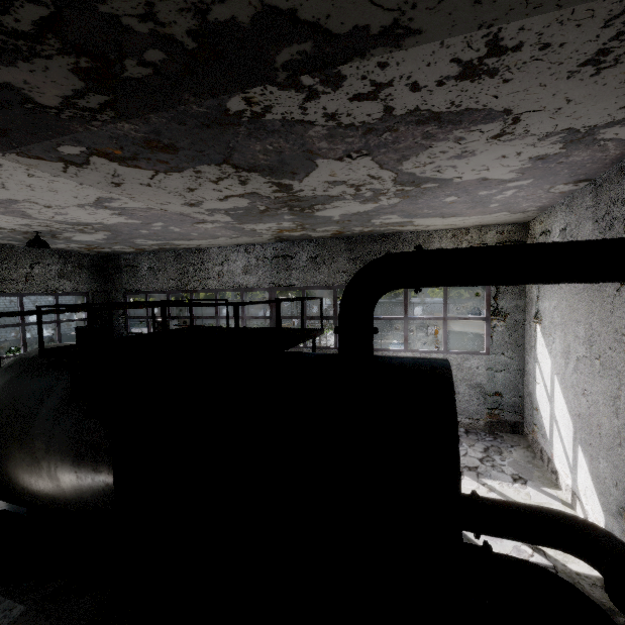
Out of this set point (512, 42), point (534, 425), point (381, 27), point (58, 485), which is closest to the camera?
point (381, 27)

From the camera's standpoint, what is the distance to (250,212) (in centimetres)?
822

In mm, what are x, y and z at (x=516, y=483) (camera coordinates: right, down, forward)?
(5062, 4232, 8016)

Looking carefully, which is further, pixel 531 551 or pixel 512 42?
pixel 531 551

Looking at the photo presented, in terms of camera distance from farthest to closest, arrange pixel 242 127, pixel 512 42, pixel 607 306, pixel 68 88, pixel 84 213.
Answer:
pixel 84 213, pixel 607 306, pixel 242 127, pixel 68 88, pixel 512 42

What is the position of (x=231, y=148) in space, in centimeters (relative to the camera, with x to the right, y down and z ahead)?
(-115, -233, 461)

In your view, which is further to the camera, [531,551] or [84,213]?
[84,213]

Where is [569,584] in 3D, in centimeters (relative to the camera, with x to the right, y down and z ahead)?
(314, 331, 394)

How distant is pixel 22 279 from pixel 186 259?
20.0 feet

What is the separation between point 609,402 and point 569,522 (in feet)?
7.30

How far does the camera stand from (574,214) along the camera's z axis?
708 cm

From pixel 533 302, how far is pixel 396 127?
26.6 ft

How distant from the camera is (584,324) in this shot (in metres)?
6.64

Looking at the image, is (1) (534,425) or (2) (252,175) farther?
(1) (534,425)

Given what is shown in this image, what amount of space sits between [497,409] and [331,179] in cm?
954

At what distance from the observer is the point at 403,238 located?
11.5 m

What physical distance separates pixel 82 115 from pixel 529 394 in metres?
12.3

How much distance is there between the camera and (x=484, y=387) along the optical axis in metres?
10.9

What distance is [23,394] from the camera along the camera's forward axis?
611 cm

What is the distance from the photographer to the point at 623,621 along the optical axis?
466 centimetres

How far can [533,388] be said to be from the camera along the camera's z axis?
9.67 meters

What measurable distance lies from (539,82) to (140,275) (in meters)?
16.1

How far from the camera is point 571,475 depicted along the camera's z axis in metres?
7.19
